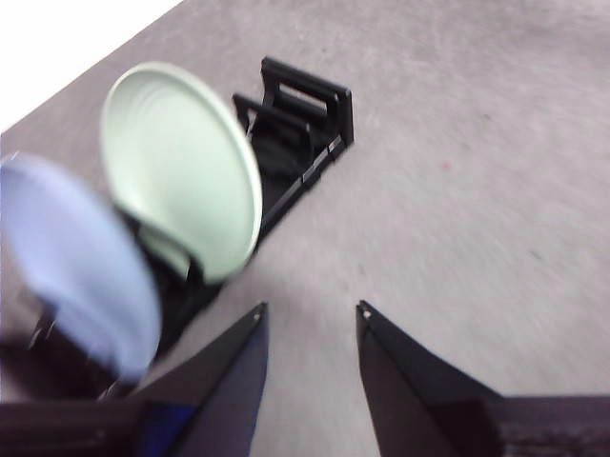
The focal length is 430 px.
Of the surface at (103, 80) and the surface at (203, 130), the one sitting further away is the surface at (103, 80).
Seen from the camera, the surface at (409, 213) lies at a depth of 45.3 cm.
For the surface at (449, 109) versus the surface at (376, 407), the deeper object is the surface at (449, 109).
The vector from the surface at (495, 172) to the surface at (103, 80) has a length of 54.9 cm.
From the look of it, the surface at (92, 124) is 58.6 cm from the camera.
